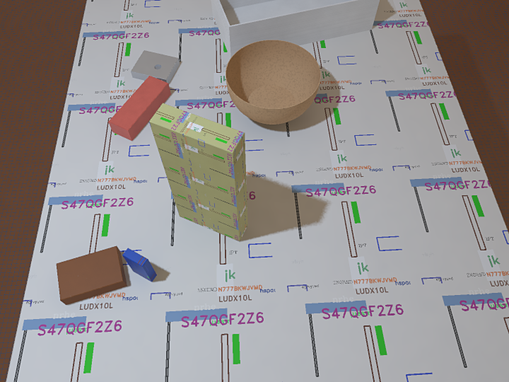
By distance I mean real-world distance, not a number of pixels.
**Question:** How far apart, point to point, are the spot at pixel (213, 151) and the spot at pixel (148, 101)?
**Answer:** 33.7 centimeters

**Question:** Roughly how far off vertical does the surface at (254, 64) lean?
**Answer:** 25°

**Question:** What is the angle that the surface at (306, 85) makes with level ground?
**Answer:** 57°

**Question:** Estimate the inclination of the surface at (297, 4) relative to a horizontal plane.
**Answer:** 0°

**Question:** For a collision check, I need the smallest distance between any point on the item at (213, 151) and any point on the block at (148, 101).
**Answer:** 15.9 centimeters

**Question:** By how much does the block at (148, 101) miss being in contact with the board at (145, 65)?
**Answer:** 1.1 centimeters

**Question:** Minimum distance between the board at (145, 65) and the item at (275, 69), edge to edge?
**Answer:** 12.8 centimeters

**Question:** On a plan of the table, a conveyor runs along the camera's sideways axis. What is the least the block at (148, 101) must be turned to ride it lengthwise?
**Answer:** 62°

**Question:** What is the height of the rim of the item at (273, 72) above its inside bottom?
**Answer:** 7.5 centimeters

